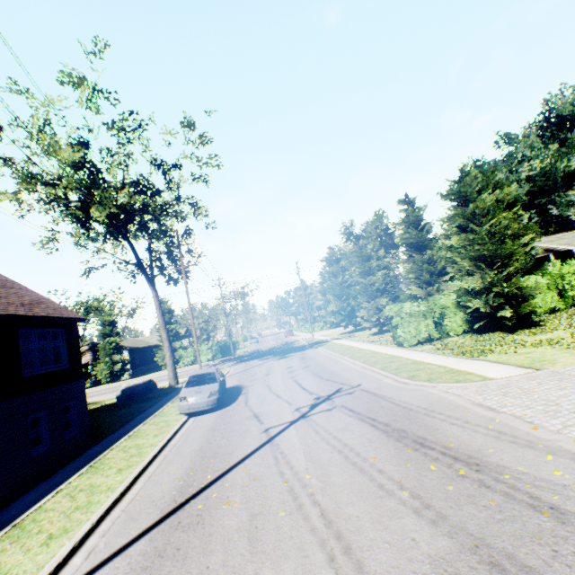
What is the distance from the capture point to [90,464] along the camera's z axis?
921 cm

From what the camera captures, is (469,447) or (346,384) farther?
(346,384)

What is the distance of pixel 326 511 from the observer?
471cm

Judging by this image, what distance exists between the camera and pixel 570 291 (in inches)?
772

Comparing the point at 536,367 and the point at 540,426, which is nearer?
the point at 540,426

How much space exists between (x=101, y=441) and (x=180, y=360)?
32670 mm

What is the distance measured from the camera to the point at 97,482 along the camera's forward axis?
761 cm

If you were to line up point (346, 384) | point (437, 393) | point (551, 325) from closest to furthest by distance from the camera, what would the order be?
1. point (437, 393)
2. point (346, 384)
3. point (551, 325)

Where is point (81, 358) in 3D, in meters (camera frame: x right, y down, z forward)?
(-11.73, 4.06, 16.36)

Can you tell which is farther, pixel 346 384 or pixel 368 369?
pixel 368 369

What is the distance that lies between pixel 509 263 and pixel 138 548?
19.4m

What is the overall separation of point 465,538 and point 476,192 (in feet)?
60.6

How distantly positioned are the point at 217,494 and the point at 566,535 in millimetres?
5553

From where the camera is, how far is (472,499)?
169 inches

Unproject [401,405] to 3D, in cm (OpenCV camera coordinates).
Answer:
(341, 354, 862)

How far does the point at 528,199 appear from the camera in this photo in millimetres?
56500

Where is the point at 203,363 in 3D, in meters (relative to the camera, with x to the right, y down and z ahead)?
(-11.92, 10.77, 40.78)

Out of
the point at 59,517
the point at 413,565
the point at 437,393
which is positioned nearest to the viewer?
the point at 413,565

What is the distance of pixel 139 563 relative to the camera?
4.48 m

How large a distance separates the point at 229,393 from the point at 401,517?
13.3 metres

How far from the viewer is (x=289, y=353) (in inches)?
1181

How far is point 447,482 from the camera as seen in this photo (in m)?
4.76

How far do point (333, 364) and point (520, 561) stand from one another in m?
15.1
